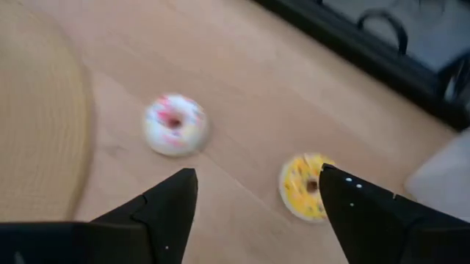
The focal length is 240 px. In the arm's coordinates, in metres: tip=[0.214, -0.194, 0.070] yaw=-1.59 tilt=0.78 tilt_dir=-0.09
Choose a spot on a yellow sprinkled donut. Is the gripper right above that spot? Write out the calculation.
Yellow sprinkled donut: pixel (299, 177)
Going straight down, the gripper lands at: (243, 199)
Gap right in the picture ~ 0.040 m
Gap up in the picture ~ 0.015 m
Picture right, in the arm's axes = (cos(yaw), sin(yaw)) = (cos(-1.59), sin(-1.59)) = (-0.019, -1.000)
Picture up, in the arm's axes = (-sin(yaw), cos(yaw)) = (1.000, -0.019)
Move = gap right * picture right + gap up * picture up = 0.040 * (-0.019, -1.000) + 0.015 * (1.000, -0.019) = (0.014, -0.040) m
Target = tip + move = (0.214, -0.194) + (0.014, -0.040) = (0.228, -0.234) m
Distance to move = sqrt(0.014**2 + (-0.040)**2) = 0.042 m
Lined up (within 0.02 m)? 0.042 >= 0.02, so no
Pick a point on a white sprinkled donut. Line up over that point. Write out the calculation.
White sprinkled donut: pixel (175, 122)
Going straight down, the gripper lands at: (243, 199)
Gap right in the picture ~ -0.053 m
Gap up in the picture ~ 0.054 m
Picture right, in the arm's axes = (cos(yaw), sin(yaw)) = (cos(-1.59), sin(-1.59)) = (-0.019, -1.000)
Picture up, in the arm's axes = (-sin(yaw), cos(yaw)) = (1.000, -0.019)
Move = gap right * picture right + gap up * picture up = -0.053 * (-0.019, -1.000) + 0.054 * (1.000, -0.019) = (0.055, 0.052) m
Target = tip + move = (0.214, -0.194) + (0.055, 0.052) = (0.269, -0.142) m
Distance to move = sqrt(0.055**2 + 0.052**2) = 0.076 m
Lined up before moving (within 0.02 m)? 0.076 >= 0.02, so no
